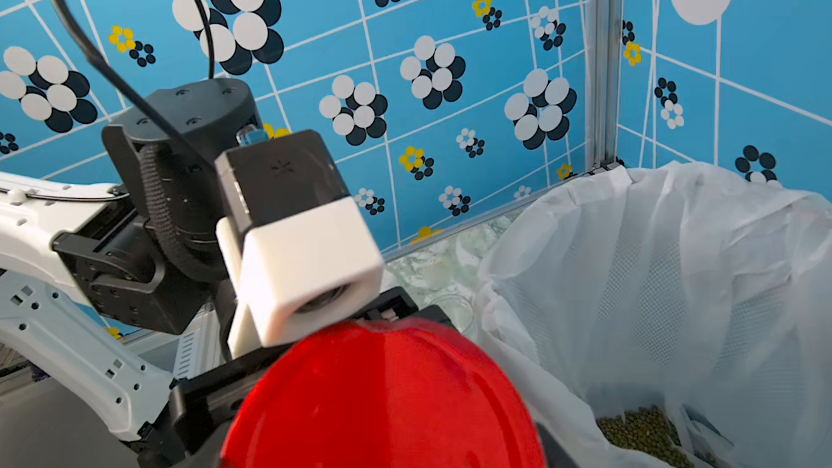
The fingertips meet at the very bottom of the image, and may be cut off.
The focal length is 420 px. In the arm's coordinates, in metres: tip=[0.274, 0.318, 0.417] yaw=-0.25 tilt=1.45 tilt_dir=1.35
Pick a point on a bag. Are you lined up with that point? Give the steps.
Bag: at (723, 294)
Spot straight below the gripper: (370, 448)
Gap right in the picture: about 0.242 m
Gap up in the picture: about 0.200 m
Picture right, in the arm's axes = (cos(yaw), sin(yaw)) = (cos(-0.25), sin(-0.25)) = (0.969, -0.247)
Picture up, in the arm's axes = (-sin(yaw), cos(yaw)) = (0.247, 0.969)
Move = gap right * picture right + gap up * picture up = 0.242 * (0.969, -0.247) + 0.200 * (0.247, 0.969) = (0.284, 0.134) m
Target = tip + move = (0.274, 0.318) + (0.284, 0.134) = (0.558, 0.452) m
Distance to move = sqrt(0.284^2 + 0.134^2) = 0.314 m
Lined up (within 0.02 m)? 0.314 >= 0.02, so no
